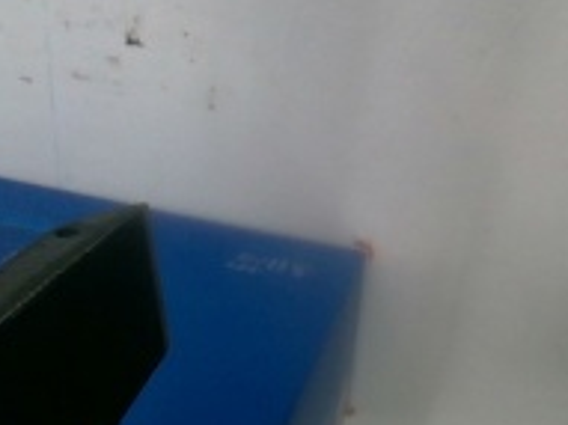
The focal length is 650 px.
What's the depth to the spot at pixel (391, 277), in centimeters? 30.1cm
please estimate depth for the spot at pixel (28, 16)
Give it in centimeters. 30.6cm
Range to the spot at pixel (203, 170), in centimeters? 30.9cm
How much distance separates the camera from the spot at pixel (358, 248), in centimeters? 30.0cm
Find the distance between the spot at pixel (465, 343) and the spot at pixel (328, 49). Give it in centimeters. 15.2cm
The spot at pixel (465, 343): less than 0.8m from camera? yes
